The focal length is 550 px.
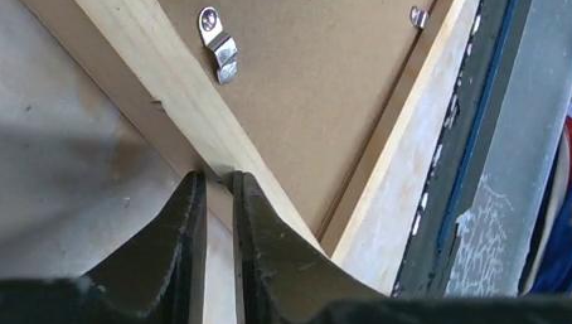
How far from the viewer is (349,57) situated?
21.5 centimetres

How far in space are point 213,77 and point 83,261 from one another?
2.40 inches

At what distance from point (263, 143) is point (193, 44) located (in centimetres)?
4.8

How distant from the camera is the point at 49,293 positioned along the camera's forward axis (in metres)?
0.040

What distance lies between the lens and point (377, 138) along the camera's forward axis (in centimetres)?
24.6

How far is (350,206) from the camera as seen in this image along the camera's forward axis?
232 millimetres

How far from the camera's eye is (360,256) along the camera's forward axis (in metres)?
0.309

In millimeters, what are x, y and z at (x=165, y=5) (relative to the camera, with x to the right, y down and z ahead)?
(-30, -39, 132)

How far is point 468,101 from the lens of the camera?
40.9 centimetres

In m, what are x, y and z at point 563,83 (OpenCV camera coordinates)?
(0.362, -0.105, 0.756)

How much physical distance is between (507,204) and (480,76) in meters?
0.238

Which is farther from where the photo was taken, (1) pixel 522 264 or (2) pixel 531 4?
(1) pixel 522 264

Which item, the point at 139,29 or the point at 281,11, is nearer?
the point at 139,29

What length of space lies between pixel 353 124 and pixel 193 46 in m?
0.103

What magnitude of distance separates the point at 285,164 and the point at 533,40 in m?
0.421

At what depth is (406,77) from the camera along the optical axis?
25.9 centimetres

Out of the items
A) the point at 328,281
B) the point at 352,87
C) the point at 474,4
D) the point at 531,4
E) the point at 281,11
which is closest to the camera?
the point at 328,281

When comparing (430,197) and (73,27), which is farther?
(430,197)

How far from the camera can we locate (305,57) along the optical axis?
189 millimetres

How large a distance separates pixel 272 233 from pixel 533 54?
516 millimetres

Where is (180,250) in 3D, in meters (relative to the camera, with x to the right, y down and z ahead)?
(-0.019, 0.016, 0.097)

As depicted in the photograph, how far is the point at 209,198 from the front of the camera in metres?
0.162

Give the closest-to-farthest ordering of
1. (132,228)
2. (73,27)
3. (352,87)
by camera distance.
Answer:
1. (73,27)
2. (132,228)
3. (352,87)
